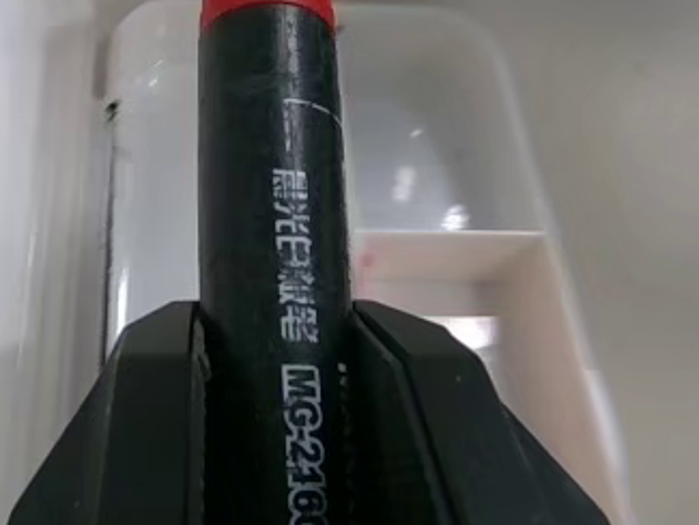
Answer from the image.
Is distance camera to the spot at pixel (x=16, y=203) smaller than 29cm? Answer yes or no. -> Yes.
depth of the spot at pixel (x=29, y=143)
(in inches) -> Roughly 6.4in.
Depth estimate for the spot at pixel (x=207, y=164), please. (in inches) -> Roughly 3.9in.
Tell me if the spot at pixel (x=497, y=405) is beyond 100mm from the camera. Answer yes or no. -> No.
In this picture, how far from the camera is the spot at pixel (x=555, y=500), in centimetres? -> Roughly 6.6cm.
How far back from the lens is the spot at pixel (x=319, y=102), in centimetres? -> Roughly 10.1cm.
